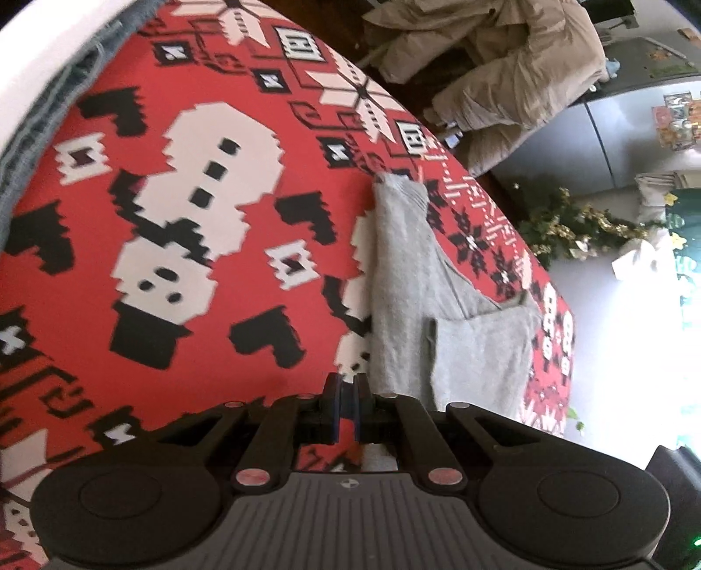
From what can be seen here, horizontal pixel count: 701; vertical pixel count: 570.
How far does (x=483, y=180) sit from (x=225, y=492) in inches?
64.72

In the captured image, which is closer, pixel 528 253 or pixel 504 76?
pixel 528 253

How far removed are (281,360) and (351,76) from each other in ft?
0.74

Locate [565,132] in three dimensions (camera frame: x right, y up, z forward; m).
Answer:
(0.932, 0.749, 1.031)

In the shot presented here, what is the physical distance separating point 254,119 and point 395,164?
0.12 m

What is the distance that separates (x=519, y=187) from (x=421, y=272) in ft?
5.01

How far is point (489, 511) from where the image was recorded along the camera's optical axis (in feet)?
0.16

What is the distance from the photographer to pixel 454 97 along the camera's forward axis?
75.4 centimetres

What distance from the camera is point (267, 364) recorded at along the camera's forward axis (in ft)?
0.55

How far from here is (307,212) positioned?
189mm

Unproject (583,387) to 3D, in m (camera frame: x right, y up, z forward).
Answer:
(0.928, -0.326, 1.022)

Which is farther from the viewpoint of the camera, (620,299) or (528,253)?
(620,299)

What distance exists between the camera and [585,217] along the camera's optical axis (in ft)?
3.65

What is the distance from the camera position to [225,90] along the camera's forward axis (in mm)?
154

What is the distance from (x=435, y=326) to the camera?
0.698 ft

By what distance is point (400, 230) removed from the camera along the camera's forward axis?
209 millimetres

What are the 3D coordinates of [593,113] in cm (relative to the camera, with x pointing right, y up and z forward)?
(99.6, 78.5, 87.2)

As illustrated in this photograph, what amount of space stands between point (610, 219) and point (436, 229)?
4.510ft

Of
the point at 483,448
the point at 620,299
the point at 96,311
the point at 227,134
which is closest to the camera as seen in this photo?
the point at 483,448

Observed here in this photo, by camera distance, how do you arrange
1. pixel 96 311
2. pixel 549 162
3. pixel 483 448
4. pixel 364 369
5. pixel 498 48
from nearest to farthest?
pixel 483 448 → pixel 96 311 → pixel 364 369 → pixel 498 48 → pixel 549 162

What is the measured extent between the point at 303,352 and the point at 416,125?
233 millimetres

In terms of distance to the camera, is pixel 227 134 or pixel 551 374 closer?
pixel 227 134

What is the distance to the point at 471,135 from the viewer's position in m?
0.91
